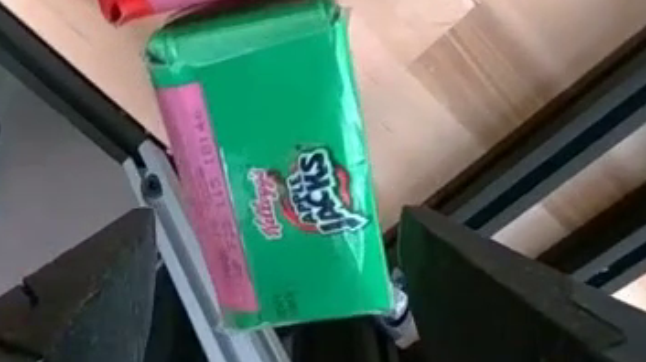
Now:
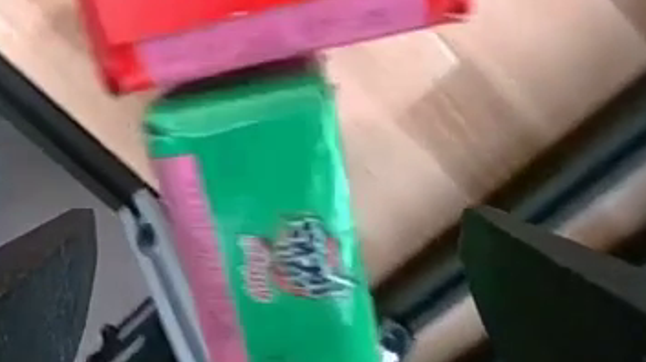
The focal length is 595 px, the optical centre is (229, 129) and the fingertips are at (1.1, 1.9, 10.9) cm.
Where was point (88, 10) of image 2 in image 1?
out of view
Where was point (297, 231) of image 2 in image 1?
[307, 163]
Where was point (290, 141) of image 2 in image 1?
[299, 67]
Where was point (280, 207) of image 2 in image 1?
[290, 138]
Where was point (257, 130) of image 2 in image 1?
[264, 57]
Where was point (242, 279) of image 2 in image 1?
[251, 215]
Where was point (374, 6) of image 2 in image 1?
out of view
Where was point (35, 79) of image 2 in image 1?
[38, 29]
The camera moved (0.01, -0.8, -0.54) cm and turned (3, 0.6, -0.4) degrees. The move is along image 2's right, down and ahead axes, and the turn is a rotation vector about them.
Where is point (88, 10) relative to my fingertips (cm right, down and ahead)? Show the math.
In image 1: out of view, so can't triangulate
Depth: about 11.2 cm
Right of the camera = (x - centre x) * depth / focal length = (88 - 229) * 11.2 / 595 = -2.7 cm
Down from the camera = (y - centre y) * depth / focal length = (10 - 129) * 11.2 / 595 = -2.2 cm
From the fingertips = (right, down, depth) - fingertips = (-2.7, -2.2, 11.2) - (1.1, 1.9, 10.9) = (-3.8, -4.1, 0.3) cm
Between the fingers? no
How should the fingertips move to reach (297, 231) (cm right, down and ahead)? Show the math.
In image 1: (307, 163)
Lens distortion: small
Corrected for the turn = (307, 163) rotated by (-3, -0.6, 0.4) degrees = (301, 195)
Parallax in y = 195 - 231 = -36 px
Pixels from centre = 195 - 129 = 66 px
Depth = (focal length * move down - pixels from centre * move ahead) / parallax = (595 * (-0.8) - 66 * (-0.54)) / (-36) = (-476 - (-35.64)) / (-36) = -440.36 / (-36) = 12.2 cm
Right of the camera = (x - centre x) * depth / focal length = (297 - 229) * 12.2 / 595 = 1.4 cm
Down from the camera = (y - centre y) * depth / focal length = (231 - 129) * 12.2 / 595 = 2.1 cm
From the fingertips = (right, down, depth) - fingertips = (1.4, 2.1, 12.2) - (1.1, 1.9, 10.9) = (0.3, 0.2, 1.3) cm
Between the fingers? maybe
